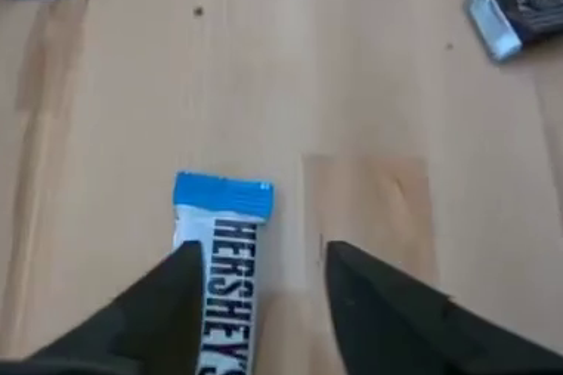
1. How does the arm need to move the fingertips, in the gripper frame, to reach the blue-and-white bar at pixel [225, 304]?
Left by 0.9 cm / down by 3.2 cm / forward by 2.9 cm.
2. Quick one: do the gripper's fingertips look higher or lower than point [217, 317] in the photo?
Higher.
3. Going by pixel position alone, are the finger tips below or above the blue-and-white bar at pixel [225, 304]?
Above.
